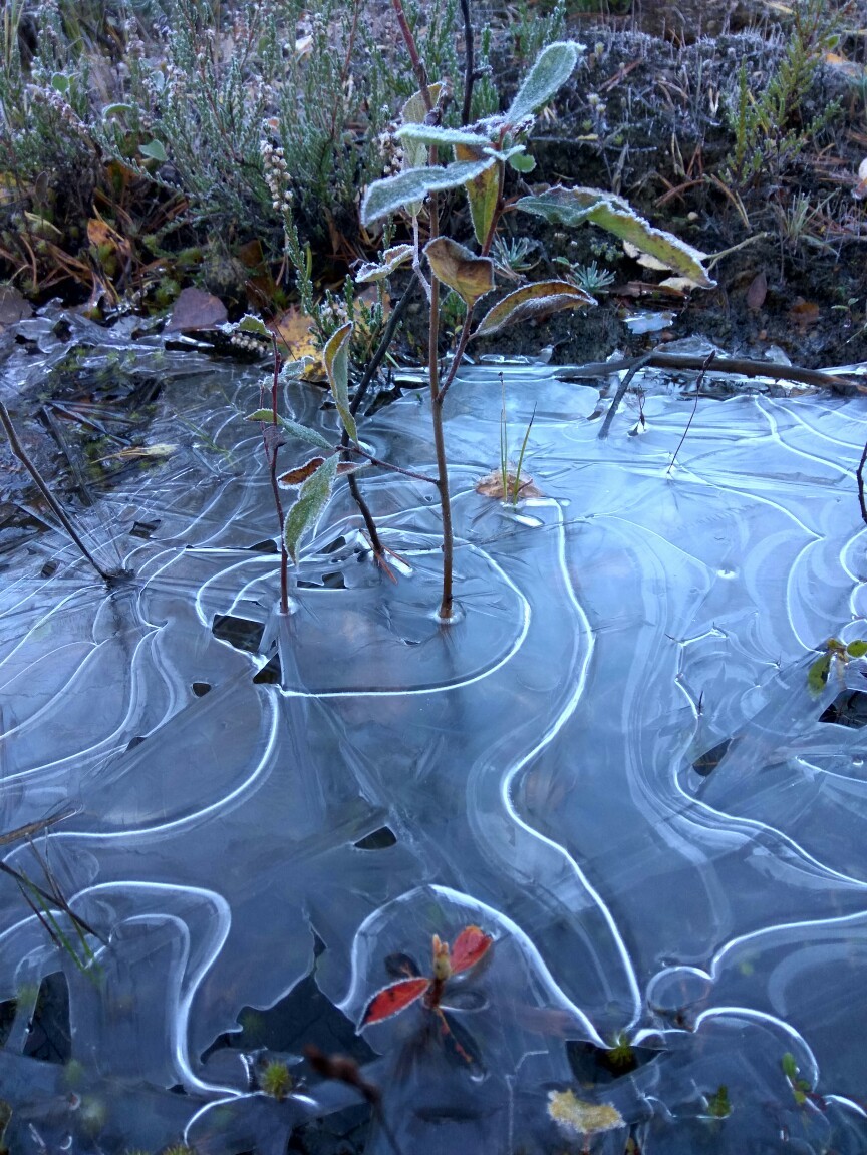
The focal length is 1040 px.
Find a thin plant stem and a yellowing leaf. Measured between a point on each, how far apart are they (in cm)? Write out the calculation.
Thin plant stem: pixel (356, 407), depth ≈ 38.0 cm
Yellowing leaf: pixel (532, 304), depth ≈ 28.1 cm
Offset across the image ≈ 5.6 cm
Depth offset = 38.0 − 28.1 = 9.9 cm
Total distance = √(offset across the image² + depth offset²) = √(5.6² + 9.9²) = 11.4 cm
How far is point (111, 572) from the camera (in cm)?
38.8
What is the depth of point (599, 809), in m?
0.293
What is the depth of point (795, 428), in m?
0.448
